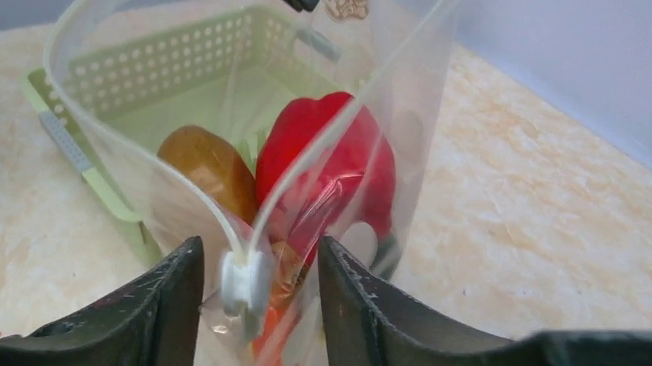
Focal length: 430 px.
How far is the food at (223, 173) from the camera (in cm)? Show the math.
True span ≈ 5.5 cm
Edge pixels: (172, 133), (255, 198)
Span in pixels = √((255 - 172)² + (198 - 133)²) = 105 px
Depth = focal length × true span / span in pixels = 430 × 5.5 / 105 = 22.5 cm
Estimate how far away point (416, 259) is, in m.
0.39
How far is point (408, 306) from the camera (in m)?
0.09
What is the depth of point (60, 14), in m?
0.65
